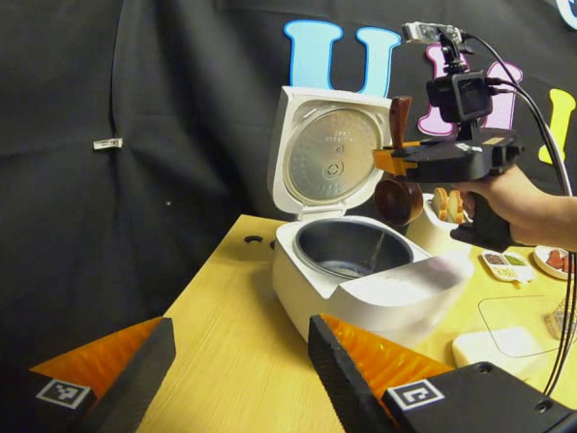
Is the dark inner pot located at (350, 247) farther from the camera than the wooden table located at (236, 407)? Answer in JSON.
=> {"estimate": true}
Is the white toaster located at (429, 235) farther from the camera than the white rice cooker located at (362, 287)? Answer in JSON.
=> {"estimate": true}
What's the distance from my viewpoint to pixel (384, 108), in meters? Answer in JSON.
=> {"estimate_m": 0.498}
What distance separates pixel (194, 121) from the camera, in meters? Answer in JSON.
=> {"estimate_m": 0.832}
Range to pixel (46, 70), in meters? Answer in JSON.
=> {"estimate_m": 0.475}
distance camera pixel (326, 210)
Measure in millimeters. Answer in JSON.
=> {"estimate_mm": 614}
